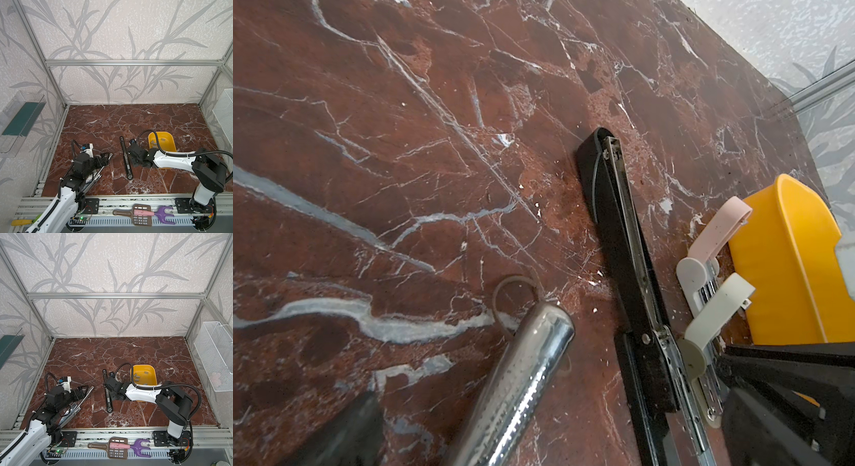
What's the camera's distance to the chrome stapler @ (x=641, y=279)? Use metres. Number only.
0.234
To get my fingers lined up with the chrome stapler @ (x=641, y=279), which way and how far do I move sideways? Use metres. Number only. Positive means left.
-0.063
